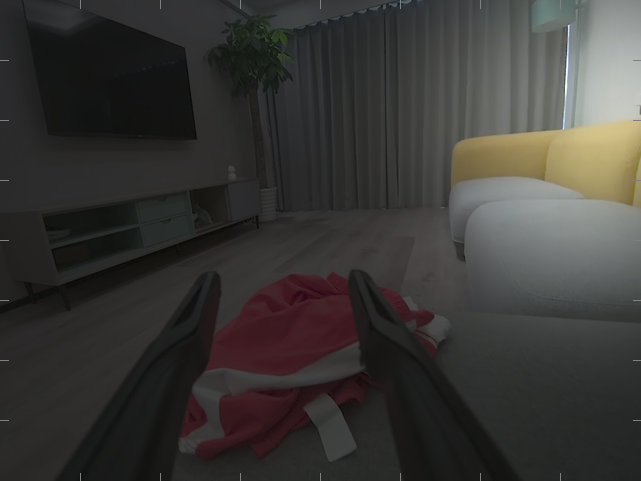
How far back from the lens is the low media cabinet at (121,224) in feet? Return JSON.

{"answer_ft": 6.1}

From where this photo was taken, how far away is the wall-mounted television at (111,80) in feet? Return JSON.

{"answer_ft": 6.2}

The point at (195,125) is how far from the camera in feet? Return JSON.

{"answer_ft": 9.1}

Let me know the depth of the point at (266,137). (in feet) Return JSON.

{"answer_ft": 13.2}

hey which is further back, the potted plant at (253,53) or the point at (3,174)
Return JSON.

{"answer": "potted plant at (253,53)"}

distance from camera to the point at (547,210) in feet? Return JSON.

{"answer_ft": 3.9}

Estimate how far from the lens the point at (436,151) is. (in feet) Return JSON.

{"answer_ft": 11.6}

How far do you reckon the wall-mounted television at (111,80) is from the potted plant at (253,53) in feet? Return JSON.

{"answer_ft": 4.5}

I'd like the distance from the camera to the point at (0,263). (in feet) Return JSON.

{"answer_ft": 4.7}

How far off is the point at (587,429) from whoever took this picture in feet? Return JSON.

{"answer_ft": 0.9}

